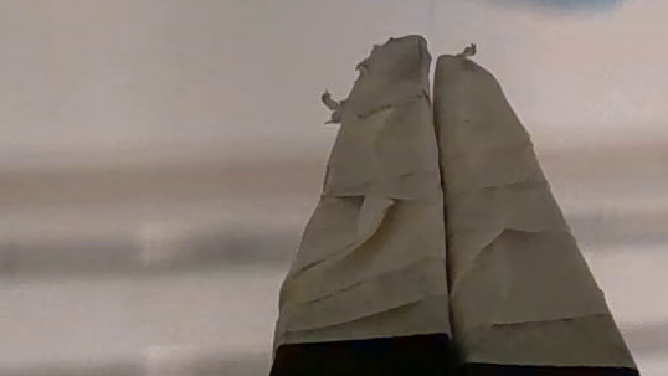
Depth to the point at 29,267, please. Tell me briefly.
Somewhere near 25.0 cm.
Find the depth of the point at 144,210. Tell me briefly.
I'd estimate 25.2 cm.
what depth is the point at 180,190 at
Tell me briefly.
25.1 cm from the camera.
Please verify whether the lens is less than 20 cm from the point at 630,195.
no
The point at 4,211 is how far from the camera? Tell me briefly.
The point at 4,211 sits about 24.5 cm away.
From the camera, how far is the point at 180,343? Tell me briefly.
About 26.0 cm.
What's the distance from my viewpoint to the point at 183,53? Tell me briefly.
It's roughly 24.4 cm from the lens.
